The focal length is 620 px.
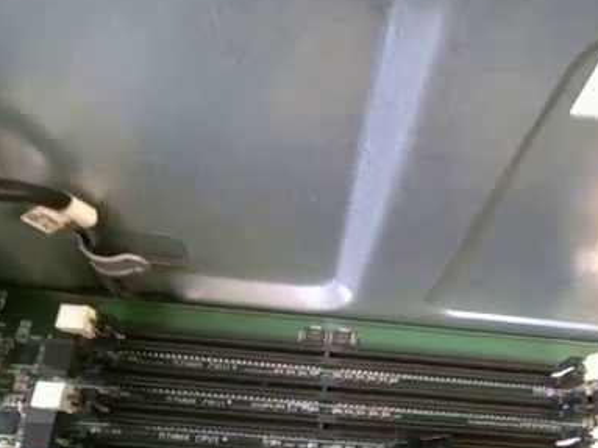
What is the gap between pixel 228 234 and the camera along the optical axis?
0.159 m

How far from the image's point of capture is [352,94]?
0.351ft

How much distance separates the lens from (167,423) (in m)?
0.170

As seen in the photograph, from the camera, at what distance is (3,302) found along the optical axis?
0.186 meters

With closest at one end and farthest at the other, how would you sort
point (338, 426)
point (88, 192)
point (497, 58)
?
point (497, 58) → point (88, 192) → point (338, 426)

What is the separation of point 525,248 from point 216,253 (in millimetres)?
80

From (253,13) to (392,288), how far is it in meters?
0.093

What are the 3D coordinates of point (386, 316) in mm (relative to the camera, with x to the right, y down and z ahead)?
(26, 28, 182)

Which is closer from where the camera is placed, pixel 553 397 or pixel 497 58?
pixel 497 58

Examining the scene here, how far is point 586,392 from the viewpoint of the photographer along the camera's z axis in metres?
0.163

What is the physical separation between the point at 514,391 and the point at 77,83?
0.140 metres

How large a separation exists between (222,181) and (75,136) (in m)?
0.030

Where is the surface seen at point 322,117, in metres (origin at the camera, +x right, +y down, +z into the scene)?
(0.004, -0.019, 0.114)

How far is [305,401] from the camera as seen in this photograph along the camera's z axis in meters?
0.174

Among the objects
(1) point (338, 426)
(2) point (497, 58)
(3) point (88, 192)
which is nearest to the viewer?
(2) point (497, 58)

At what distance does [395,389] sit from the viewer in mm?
175

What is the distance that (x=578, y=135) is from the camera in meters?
0.104

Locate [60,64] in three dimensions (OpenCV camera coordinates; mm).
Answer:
(-39, -26, 110)

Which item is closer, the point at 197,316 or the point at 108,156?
the point at 108,156

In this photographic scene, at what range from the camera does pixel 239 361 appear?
17.9 centimetres

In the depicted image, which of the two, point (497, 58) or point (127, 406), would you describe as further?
point (127, 406)

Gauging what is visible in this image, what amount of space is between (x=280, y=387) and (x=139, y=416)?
39 millimetres
